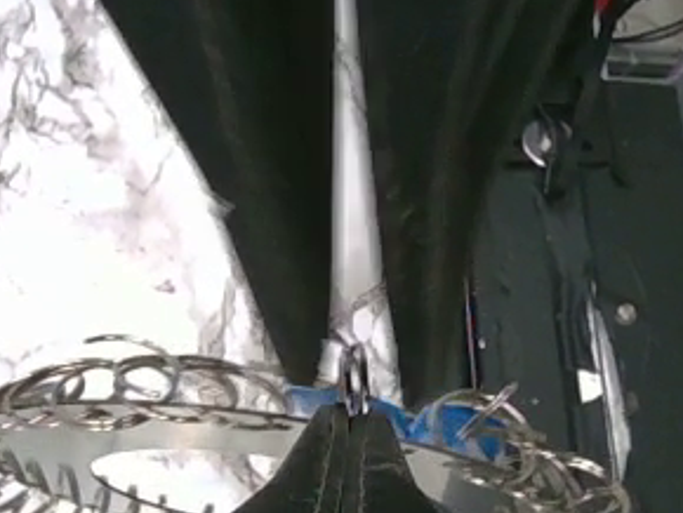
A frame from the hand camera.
Determine whether the spot at pixel (279, 137) or the spot at pixel (356, 342) is closer to the camera.
Options: the spot at pixel (356, 342) | the spot at pixel (279, 137)
Answer: the spot at pixel (279, 137)
Does the spot at pixel (500, 316) or the spot at pixel (262, 269) sit farther from the camera?
Options: the spot at pixel (500, 316) | the spot at pixel (262, 269)
Answer: the spot at pixel (500, 316)
Give the 3D distance separating the spot at pixel (262, 269) and the spot at pixel (5, 231).
Options: 51.9 cm | 79.1 cm | 34.0 cm
Answer: 34.0 cm
How far does the spot at pixel (613, 335) lie from the point of view of this shot?
Options: 22.2 cm | 44.5 cm
Answer: 44.5 cm
Please determine how far apart the spot at pixel (356, 342) and the spot at pixel (356, 241) are.
Options: 8.0 cm | 5.3 cm
Answer: 5.3 cm
